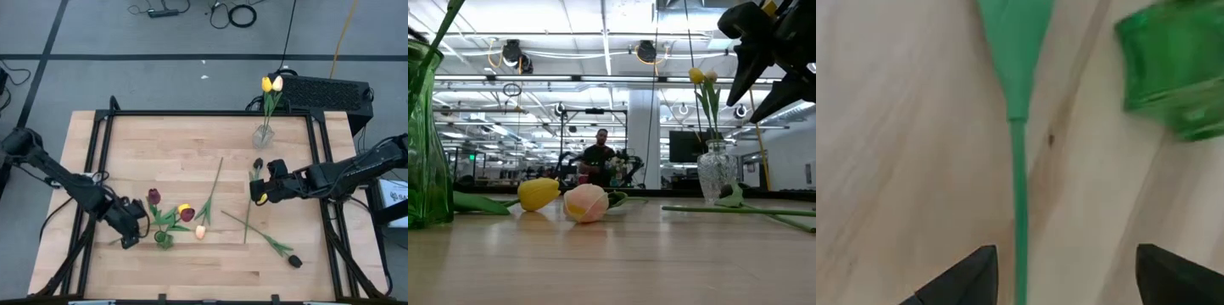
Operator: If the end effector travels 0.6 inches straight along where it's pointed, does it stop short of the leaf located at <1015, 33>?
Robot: yep
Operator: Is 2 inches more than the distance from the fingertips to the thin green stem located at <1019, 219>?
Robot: yep
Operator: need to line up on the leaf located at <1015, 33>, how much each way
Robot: left 0.6 inches; up 2.5 inches
